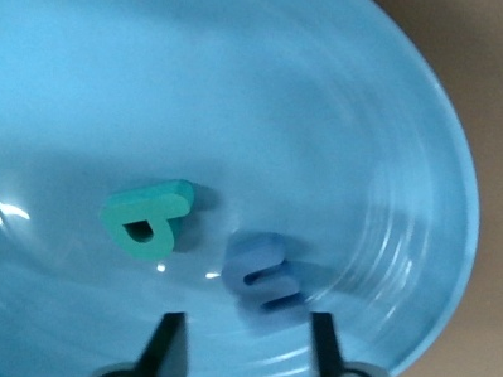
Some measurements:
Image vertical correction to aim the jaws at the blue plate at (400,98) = Up.
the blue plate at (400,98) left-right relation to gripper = Right.
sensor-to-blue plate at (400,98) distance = 0.126m.
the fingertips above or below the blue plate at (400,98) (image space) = Below.
